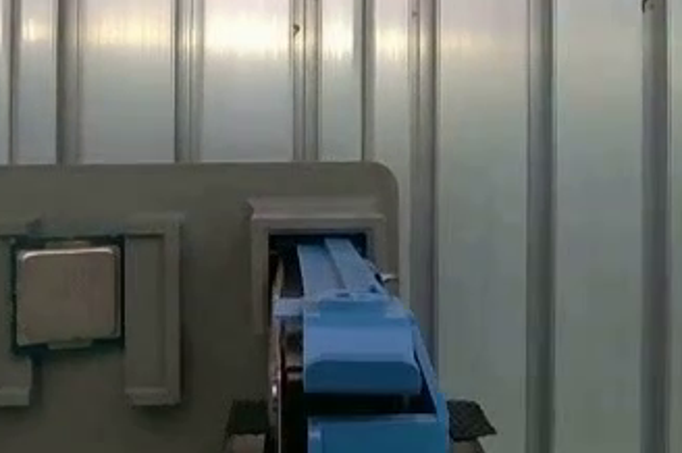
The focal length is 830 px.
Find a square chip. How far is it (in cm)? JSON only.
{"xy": [67, 291], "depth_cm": 25.9}
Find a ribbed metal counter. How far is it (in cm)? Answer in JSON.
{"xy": [635, 134], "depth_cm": 28.3}
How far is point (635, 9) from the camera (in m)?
0.284
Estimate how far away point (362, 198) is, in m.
0.269
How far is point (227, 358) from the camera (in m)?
0.267
